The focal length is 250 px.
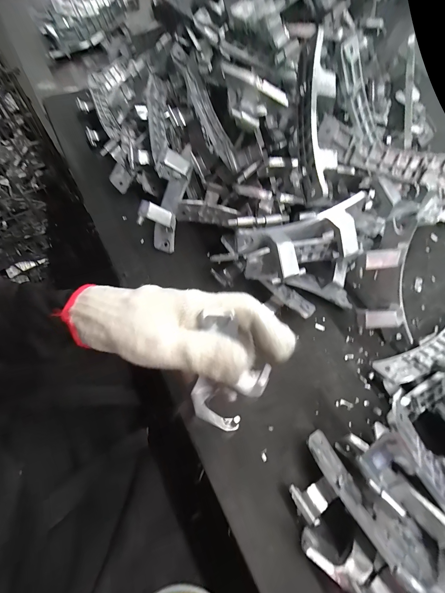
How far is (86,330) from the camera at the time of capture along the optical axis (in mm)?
189

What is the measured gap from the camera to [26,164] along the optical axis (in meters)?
0.536

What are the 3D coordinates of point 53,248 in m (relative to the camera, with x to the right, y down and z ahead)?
(-0.508, -0.146, 0.739)

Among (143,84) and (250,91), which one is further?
(143,84)

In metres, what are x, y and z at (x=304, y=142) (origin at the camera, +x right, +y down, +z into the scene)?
(0.082, -0.156, 0.253)

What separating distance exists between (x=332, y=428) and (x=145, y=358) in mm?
237

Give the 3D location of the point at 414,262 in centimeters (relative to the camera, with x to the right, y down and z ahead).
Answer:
(28.3, -5.1, 38.4)

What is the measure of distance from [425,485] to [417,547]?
0.236 ft

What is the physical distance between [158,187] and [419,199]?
34.9cm

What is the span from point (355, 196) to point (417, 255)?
18.9 cm

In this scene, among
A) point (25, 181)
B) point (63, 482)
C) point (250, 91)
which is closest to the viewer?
point (250, 91)

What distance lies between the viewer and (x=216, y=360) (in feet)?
0.542

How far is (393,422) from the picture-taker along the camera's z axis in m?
0.224

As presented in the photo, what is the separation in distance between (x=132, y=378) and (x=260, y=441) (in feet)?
0.649

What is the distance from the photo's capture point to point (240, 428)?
28.6 cm

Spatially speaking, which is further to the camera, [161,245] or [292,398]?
[161,245]

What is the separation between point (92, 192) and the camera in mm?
428

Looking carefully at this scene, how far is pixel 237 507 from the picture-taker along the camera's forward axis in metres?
0.259

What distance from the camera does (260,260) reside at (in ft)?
0.890

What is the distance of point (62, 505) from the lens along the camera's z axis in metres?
0.272

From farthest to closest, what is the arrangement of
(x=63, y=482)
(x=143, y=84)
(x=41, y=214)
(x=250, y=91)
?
(x=41, y=214) → (x=143, y=84) → (x=63, y=482) → (x=250, y=91)

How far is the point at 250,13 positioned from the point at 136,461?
563 millimetres
